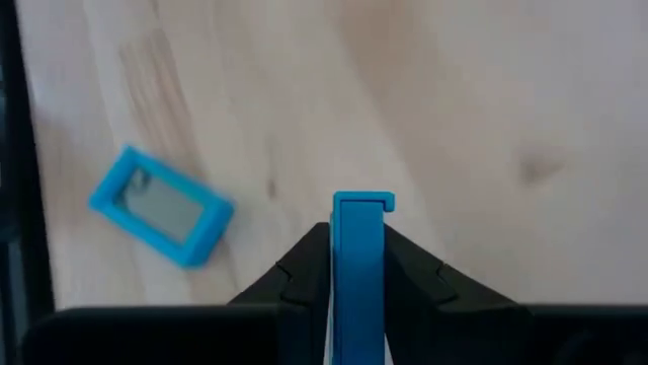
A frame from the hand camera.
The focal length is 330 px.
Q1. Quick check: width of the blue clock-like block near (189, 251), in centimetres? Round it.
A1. 3 centimetres

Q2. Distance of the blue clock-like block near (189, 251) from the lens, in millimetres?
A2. 146 millimetres

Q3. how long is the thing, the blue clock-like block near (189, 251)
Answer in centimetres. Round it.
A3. 6 centimetres

